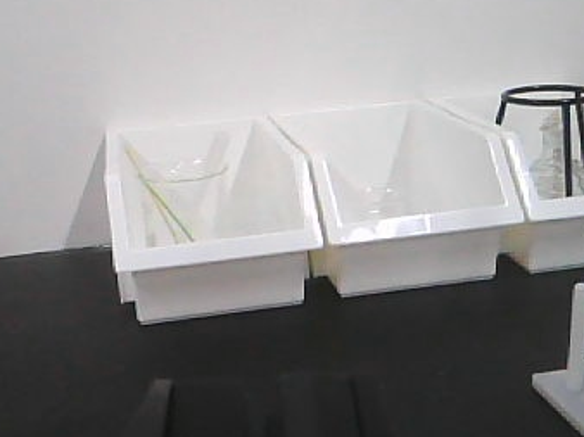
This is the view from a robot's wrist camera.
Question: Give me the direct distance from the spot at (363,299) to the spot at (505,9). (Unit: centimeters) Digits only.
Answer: 36.7

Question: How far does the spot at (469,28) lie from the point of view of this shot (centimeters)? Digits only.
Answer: 86.2

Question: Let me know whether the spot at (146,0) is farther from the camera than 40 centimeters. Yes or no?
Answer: yes

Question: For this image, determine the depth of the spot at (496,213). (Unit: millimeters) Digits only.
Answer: 666

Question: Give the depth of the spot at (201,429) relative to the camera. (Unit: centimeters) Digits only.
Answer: 10.3

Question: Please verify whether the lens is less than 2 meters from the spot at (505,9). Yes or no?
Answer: yes

